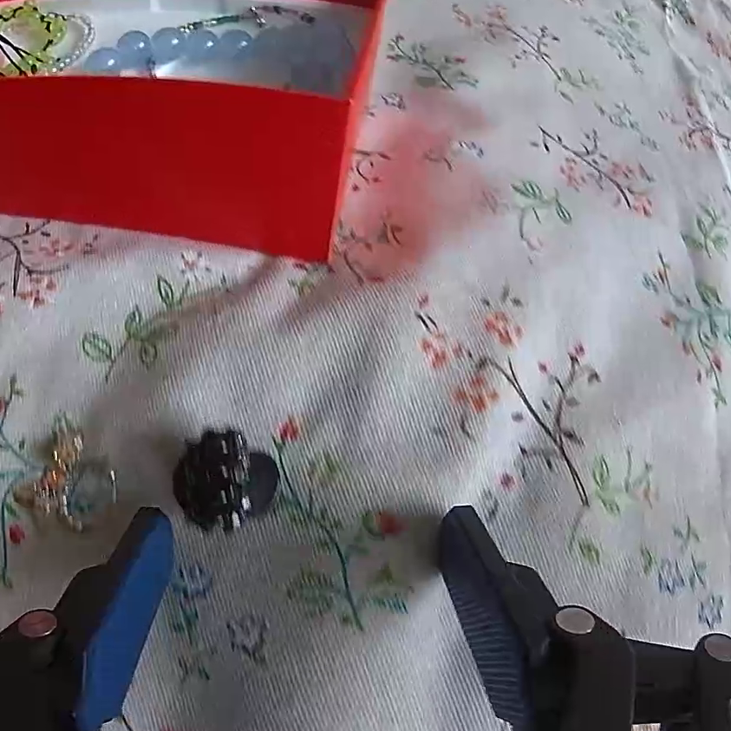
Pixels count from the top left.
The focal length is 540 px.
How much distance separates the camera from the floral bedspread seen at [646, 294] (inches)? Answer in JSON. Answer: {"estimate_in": 5.9}
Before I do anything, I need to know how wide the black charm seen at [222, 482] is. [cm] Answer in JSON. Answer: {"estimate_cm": 2.2}
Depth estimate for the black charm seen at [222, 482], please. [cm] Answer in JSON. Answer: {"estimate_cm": 11.1}
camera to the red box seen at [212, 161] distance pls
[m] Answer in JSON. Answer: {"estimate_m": 0.125}
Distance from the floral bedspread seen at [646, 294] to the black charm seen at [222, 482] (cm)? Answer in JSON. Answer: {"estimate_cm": 14.4}
